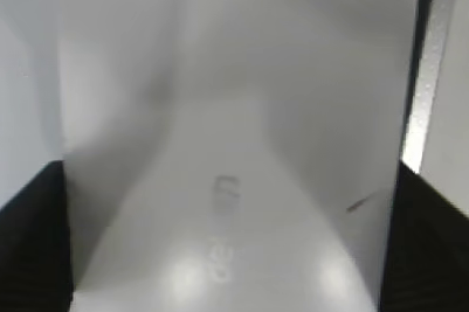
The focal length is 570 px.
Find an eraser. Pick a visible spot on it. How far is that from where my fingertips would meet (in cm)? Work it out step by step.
Where the fingertips would meet: at (223, 194), depth: about 12.1 cm
Eraser: at (226, 27), depth: about 9.0 cm
Forward = object depth - fingertip depth = 9.0 - 12.1 = -3.1 cm
Right of the fingertips: about 0.1 cm
Down from the fingertips: about -3.3 cm
Straight-line distance = sqrt(forward^2 + right^2 + down^2) = sqrt((-3.1)^2 + 0.1^2 + (-3.3)^2) = 4.5 cm
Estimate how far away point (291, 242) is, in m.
0.102
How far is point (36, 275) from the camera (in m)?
0.090
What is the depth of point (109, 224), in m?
0.103
